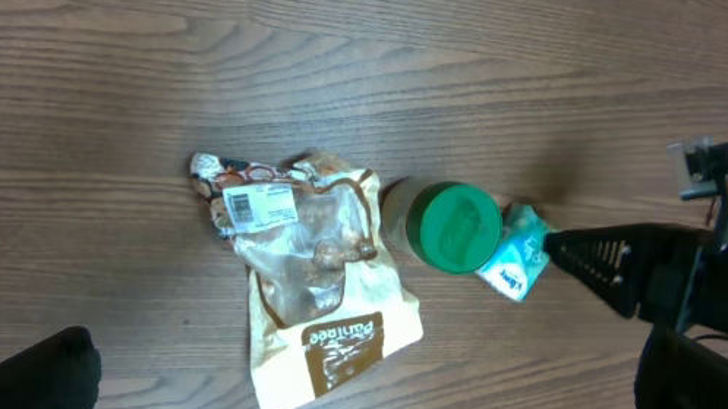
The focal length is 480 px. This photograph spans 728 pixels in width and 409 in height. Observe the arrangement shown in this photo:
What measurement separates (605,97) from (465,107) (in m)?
0.153

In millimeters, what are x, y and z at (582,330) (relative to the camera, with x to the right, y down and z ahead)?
(220, 127, 495)

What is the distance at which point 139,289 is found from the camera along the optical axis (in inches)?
14.42

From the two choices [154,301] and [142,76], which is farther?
[154,301]

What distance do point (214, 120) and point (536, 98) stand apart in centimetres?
29.2

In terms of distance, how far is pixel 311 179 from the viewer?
35.8 centimetres

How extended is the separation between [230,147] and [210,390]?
20.2 cm

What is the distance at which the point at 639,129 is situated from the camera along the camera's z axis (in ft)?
1.598

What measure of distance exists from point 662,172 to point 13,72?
59.0 centimetres

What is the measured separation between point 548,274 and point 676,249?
0.168 meters

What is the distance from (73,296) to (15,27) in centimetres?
20.1

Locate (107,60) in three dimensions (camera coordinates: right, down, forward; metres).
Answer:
(-0.191, -0.107, 0.340)

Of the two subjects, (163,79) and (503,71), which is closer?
(163,79)

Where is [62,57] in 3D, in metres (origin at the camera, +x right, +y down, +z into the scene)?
(-0.220, -0.107, 0.331)

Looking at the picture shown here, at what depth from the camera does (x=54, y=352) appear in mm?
86

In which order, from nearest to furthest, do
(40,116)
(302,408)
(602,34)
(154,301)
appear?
(40,116), (154,301), (302,408), (602,34)

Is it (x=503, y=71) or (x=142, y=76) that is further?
(x=503, y=71)

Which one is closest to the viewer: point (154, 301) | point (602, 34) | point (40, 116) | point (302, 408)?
point (40, 116)

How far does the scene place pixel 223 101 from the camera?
36.7cm

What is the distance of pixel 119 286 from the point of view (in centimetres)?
36.2

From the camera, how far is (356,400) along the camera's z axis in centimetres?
43.2

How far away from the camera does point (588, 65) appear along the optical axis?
1.512 feet

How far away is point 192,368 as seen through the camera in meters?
0.386
